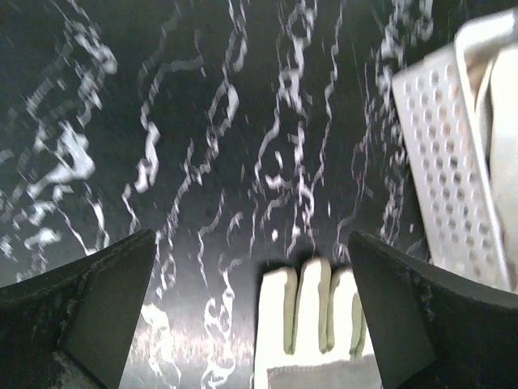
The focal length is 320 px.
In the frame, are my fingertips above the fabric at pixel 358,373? Yes.
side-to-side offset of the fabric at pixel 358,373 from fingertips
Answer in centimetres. 10.5 centimetres to the right.
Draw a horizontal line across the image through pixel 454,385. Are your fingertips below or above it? Above.
